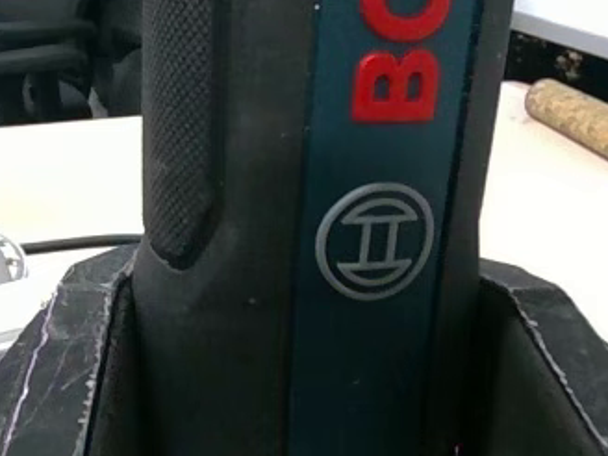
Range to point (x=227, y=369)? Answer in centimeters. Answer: Around 6.9 centimeters.
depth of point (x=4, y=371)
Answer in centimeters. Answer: Maybe 6.3 centimeters.
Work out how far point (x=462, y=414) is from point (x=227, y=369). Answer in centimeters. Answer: It comes to 3.0 centimeters.
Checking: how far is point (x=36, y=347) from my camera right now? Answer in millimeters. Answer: 65 millimeters from the camera.
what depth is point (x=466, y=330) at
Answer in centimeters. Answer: I'd estimate 7.7 centimeters.
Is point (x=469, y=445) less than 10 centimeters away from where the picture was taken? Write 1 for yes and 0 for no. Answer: 1
